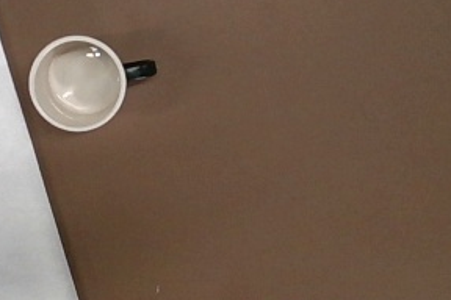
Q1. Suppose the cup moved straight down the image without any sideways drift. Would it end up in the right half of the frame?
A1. no

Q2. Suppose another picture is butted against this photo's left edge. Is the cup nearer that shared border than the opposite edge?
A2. yes

